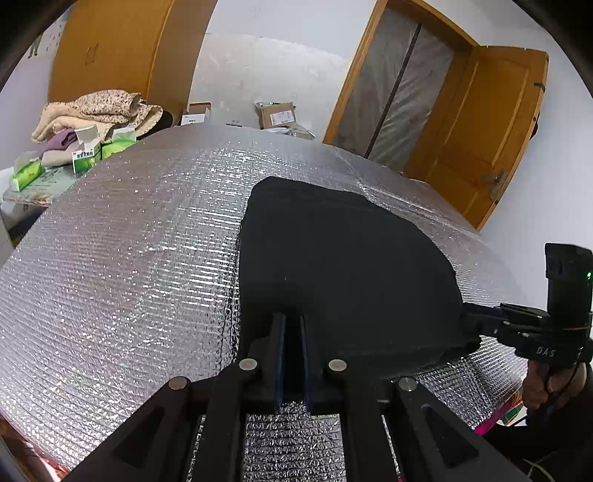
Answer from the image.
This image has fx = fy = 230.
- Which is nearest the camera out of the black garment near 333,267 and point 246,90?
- the black garment near 333,267
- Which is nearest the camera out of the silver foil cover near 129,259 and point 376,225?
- the silver foil cover near 129,259
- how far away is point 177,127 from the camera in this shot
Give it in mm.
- 452 millimeters
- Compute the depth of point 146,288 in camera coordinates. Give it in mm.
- 136 millimeters
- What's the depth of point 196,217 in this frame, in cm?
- 20.6 centimeters
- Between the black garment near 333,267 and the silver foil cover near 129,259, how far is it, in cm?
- 16.0 centimeters
